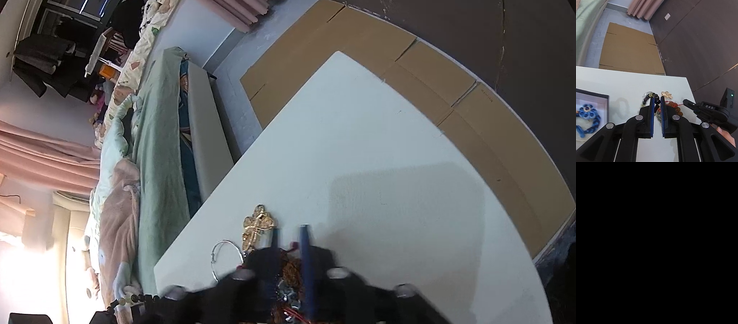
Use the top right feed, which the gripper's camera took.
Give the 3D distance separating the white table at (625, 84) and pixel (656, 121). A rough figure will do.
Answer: 128 millimetres
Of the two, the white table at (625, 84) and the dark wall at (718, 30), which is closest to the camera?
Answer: The white table
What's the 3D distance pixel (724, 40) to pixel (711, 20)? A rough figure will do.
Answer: 243 millimetres
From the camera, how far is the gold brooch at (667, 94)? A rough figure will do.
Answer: 304 millimetres
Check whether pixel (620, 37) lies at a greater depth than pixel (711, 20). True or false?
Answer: True
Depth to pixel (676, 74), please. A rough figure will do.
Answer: 942 millimetres
